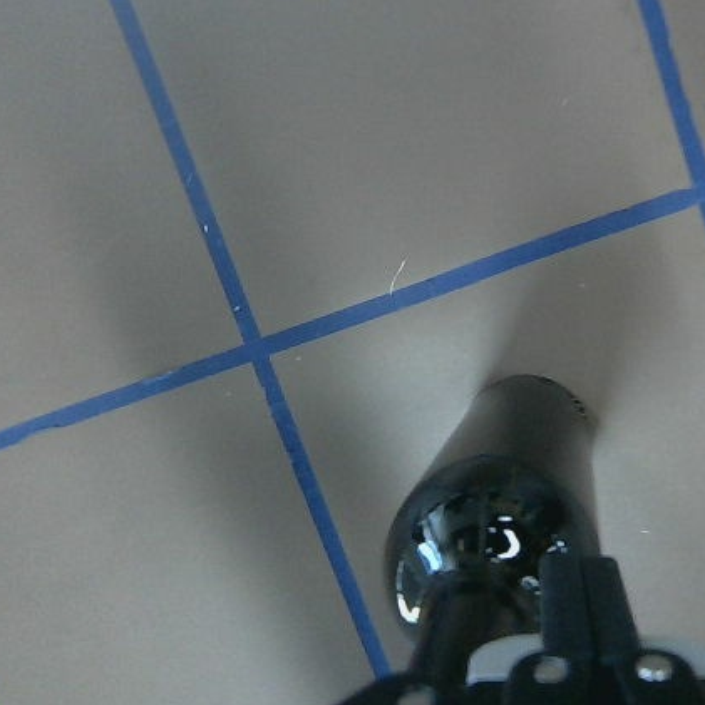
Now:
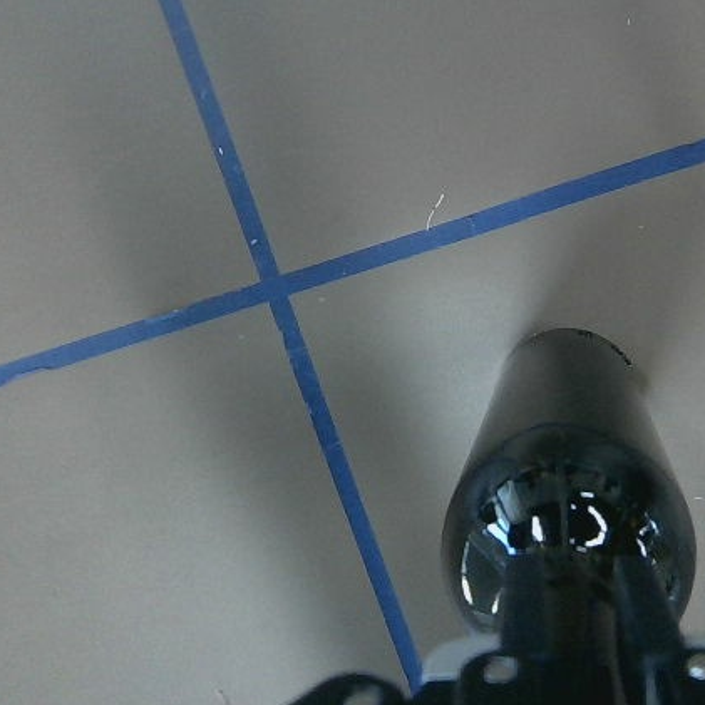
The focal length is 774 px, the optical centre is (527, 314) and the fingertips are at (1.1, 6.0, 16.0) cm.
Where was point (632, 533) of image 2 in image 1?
[541, 551]
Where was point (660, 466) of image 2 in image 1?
[575, 494]
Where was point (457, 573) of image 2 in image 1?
[393, 590]
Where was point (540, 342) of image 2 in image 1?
[496, 389]
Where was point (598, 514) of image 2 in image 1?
[513, 535]
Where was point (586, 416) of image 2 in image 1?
[518, 450]
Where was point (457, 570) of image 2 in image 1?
[393, 586]
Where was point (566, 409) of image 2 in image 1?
[502, 445]
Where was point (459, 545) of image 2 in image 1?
[394, 564]
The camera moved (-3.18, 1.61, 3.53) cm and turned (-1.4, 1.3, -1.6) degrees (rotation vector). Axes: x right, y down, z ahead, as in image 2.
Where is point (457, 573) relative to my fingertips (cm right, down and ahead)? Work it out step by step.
Match in image 1: (393, 590)
Lens distortion: small
Without the rotation = (393, 590) rotated by (1.4, -1.3, 1.6) degrees = (369, 566)
Parallax in x = 369 - 457 = -88 px
Pixels from centre = 369 - 527 = -158 px
Depth = (focal length * move right - pixels from centre * move ahead) / parallax = (774 * (-3.18) - (-158) * 3.53) / (-88) = (-2461.32 - (-557.74)) / (-88) = -1903.58 / (-88) = 21.6 cm
Right of the camera = (x - centre x) * depth / focal length = (457 - 527) * 21.6 / 774 = -2.0 cm
Down from the camera = (y - centre y) * depth / focal length = (573 - 314) * 21.6 / 774 = 7.2 cm
From the fingertips = (right, down, depth) - fingertips = (-2.0, 7.2, 21.6) - (1.1, 6.0, 16.0) = (-3.1, 1.2, 5.6) cm
Would closing now pinch that exact spot? no
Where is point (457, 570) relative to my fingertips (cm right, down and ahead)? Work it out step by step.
Match in image 1: (393, 586)
Lens distortion: small
Without the rotation = (393, 586) rotated by (1.4, -1.3, 1.6) degrees = (369, 562)
Parallax in x = 369 - 457 = -88 px
Pixels from centre = 369 - 527 = -158 px
Depth = (focal length * move right - pixels from centre * move ahead) / parallax = (774 * (-3.18) - (-158) * 3.53) / (-88) = (-2461.32 - (-557.74)) / (-88) = -1903.58 / (-88) = 21.6 cm
Right of the camera = (x - centre x) * depth / focal length = (457 - 527) * 21.6 / 774 = -2.0 cm
Down from the camera = (y - centre y) * depth / focal length = (570 - 314) * 21.6 / 774 = 7.1 cm
From the fingertips = (right, down, depth) - fingertips = (-2.0, 7.1, 21.6) - (1.1, 6.0, 16.0) = (-3.1, 1.1, 5.6) cm
Would closing now pinch that exact spot? no
